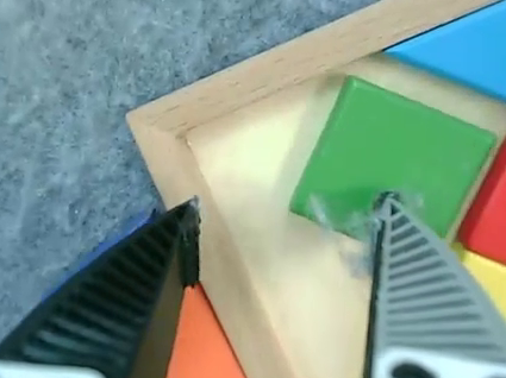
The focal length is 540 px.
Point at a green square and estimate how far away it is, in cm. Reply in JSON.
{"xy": [394, 153], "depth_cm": 12.2}
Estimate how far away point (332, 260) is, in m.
0.136
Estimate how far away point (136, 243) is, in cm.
10.8
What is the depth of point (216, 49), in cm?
13.1
